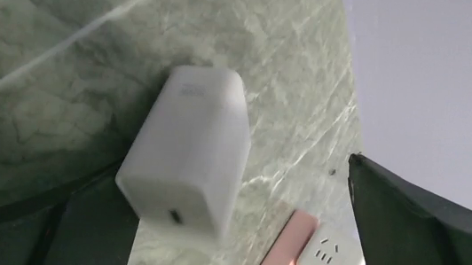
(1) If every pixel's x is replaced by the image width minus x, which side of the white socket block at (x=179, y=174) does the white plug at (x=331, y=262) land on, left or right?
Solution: Left.
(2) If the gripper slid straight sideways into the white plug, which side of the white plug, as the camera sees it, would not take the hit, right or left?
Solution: Right.
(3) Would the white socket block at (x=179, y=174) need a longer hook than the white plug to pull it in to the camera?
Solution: No.
